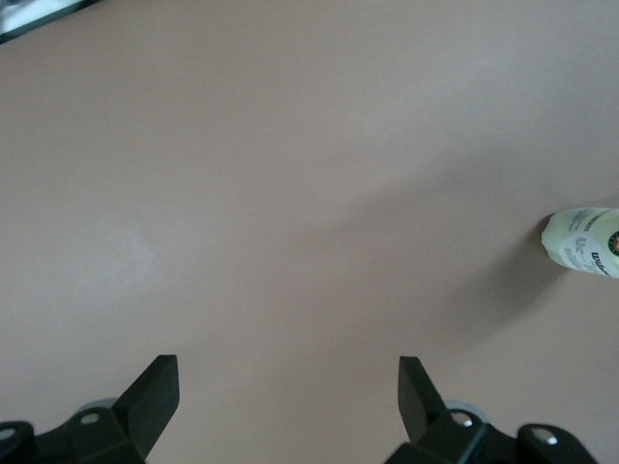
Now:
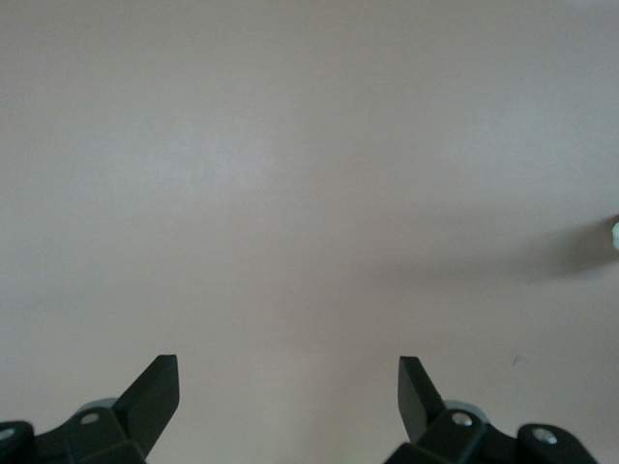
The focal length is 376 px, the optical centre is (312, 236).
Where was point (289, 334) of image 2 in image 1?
out of view
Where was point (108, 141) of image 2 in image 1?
out of view
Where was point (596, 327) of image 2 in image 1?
[574, 359]
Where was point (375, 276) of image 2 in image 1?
[286, 423]
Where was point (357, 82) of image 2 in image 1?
[148, 198]
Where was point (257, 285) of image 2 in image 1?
out of view
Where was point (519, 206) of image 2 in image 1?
[423, 261]
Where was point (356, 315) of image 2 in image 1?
out of view
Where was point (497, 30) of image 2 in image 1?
[297, 62]
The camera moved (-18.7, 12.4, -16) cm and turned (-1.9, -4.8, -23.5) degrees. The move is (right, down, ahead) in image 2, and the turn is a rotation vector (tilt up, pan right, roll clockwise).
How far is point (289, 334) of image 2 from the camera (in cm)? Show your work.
Match in image 1: out of view, so can't triangulate
Estimated depth ≈ 65.0 cm
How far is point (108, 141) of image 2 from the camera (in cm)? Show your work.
Match in image 1: out of view, so can't triangulate
Estimated depth ≈ 62.0 cm
